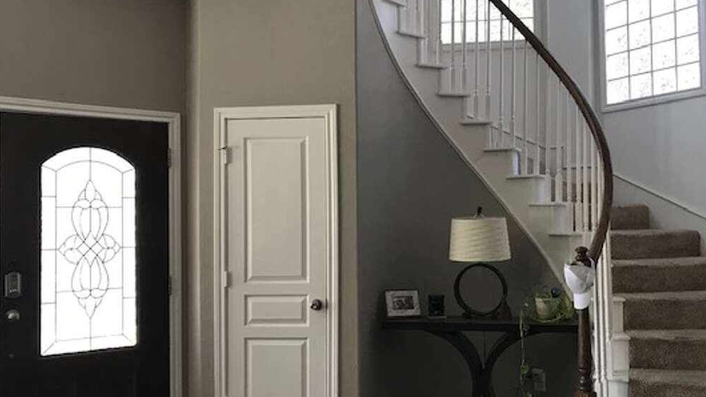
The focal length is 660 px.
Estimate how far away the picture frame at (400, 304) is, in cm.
410.5
